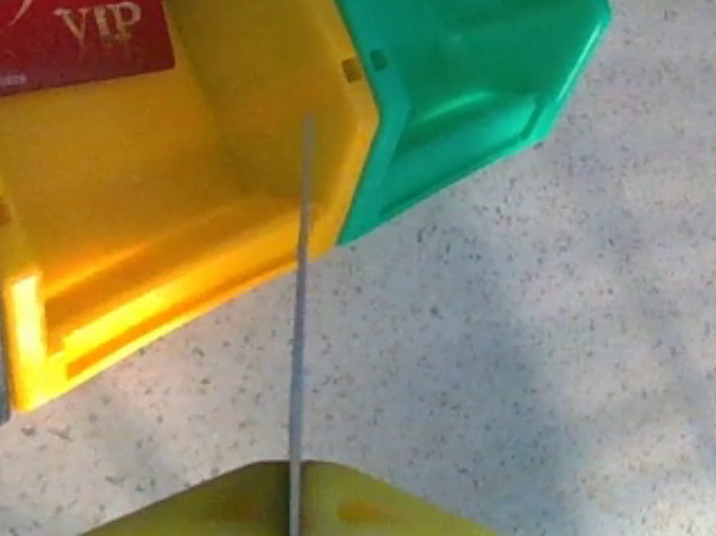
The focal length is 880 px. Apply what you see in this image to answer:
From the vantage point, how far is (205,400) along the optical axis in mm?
311

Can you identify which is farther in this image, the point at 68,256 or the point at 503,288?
the point at 503,288

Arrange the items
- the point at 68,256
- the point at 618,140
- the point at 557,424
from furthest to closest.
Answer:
the point at 618,140 → the point at 557,424 → the point at 68,256

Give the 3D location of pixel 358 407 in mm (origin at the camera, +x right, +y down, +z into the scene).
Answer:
(-1, 54, 349)

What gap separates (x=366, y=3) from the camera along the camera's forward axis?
0.256 metres

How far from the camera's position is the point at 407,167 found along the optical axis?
31.0cm

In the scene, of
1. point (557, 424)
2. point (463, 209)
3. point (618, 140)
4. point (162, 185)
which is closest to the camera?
point (162, 185)

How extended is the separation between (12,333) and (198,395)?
10.8cm

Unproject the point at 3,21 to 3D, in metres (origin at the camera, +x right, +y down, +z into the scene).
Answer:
(-0.110, -0.077, 0.258)

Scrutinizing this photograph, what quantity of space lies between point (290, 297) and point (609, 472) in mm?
197

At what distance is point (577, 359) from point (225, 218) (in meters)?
0.207

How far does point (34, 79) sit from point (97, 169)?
0.115 ft

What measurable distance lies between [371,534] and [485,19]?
308mm

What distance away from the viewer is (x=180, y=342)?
1.001 feet

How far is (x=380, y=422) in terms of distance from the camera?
35.6cm

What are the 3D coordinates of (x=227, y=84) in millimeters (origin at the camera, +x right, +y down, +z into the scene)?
(-44, -62, 291)

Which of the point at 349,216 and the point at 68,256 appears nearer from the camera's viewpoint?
the point at 68,256

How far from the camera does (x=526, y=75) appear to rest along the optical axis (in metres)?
0.352

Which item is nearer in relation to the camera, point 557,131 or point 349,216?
point 349,216

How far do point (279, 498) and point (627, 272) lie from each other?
394 millimetres

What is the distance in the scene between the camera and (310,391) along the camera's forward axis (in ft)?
1.105

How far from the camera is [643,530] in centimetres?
44.8

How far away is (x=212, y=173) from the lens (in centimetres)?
30.4
